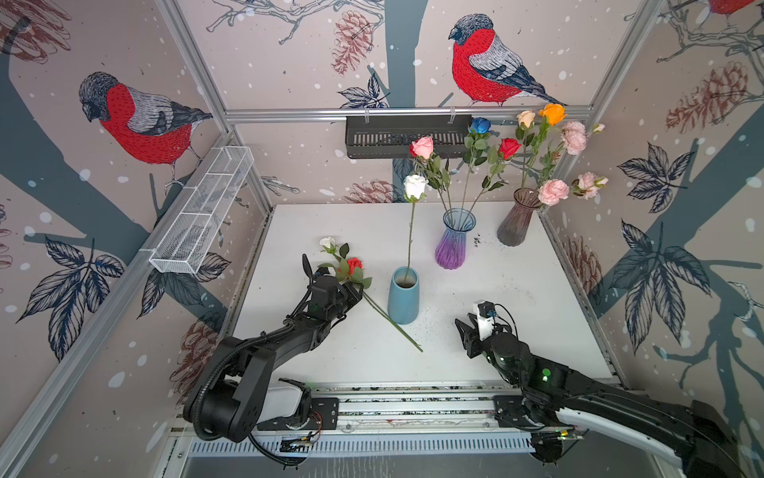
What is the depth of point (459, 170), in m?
1.150
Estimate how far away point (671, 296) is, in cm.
68.7
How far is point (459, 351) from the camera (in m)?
0.854
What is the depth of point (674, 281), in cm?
68.0
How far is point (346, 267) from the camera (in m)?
1.002
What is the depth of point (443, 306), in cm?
95.0
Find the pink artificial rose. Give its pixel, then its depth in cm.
(439, 179), 86.7 cm
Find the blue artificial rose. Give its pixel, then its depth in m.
(477, 140), 0.854 m
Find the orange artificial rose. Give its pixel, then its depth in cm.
(554, 113), 88.5 cm
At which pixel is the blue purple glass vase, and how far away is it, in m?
(451, 248), 1.098 m
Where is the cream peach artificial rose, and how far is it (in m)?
(526, 118), 0.901 m
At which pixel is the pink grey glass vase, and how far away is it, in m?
(512, 230), 1.072 m
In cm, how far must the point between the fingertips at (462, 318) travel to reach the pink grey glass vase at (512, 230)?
43.8
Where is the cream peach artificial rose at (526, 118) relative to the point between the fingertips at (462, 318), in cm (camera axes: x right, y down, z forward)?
22.3, -59.4, 9.0
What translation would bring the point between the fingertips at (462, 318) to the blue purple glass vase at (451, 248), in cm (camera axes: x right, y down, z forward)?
3.0, -17.6, 28.7
